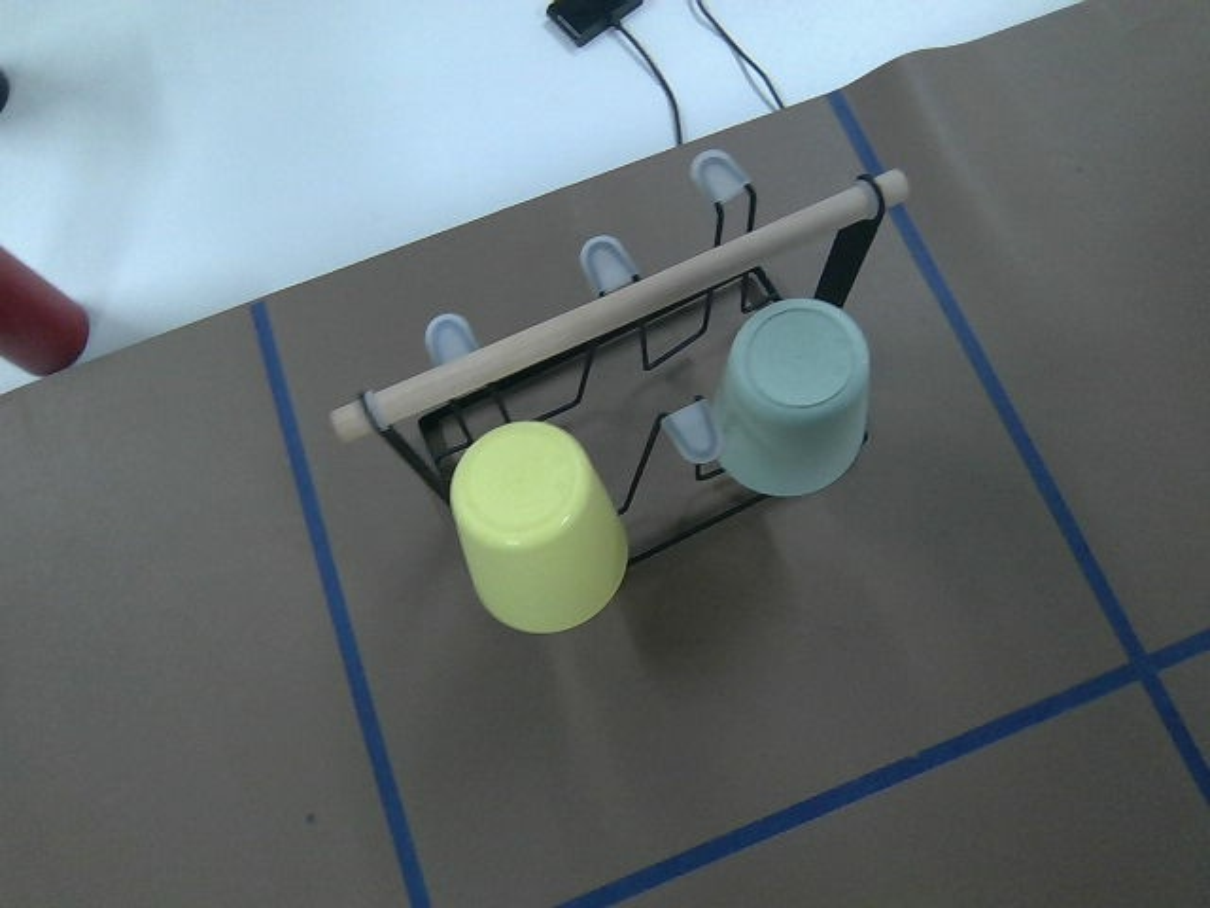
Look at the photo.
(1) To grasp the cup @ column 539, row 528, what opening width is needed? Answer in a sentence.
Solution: In reality, the cup @ column 539, row 528 is 2.6 in wide.
